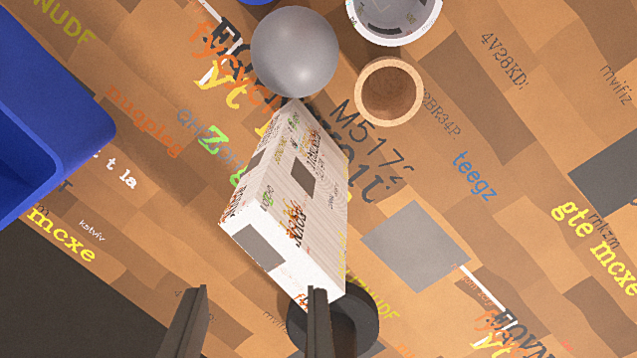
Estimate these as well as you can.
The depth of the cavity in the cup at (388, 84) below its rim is 0.039m.
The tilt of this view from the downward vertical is 27°.
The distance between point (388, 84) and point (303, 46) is 0.085m.
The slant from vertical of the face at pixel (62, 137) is 0°.
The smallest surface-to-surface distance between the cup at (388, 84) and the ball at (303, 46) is 0.016m.
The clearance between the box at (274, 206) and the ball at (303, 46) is 0.008m.
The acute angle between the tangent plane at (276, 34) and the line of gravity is 53°.
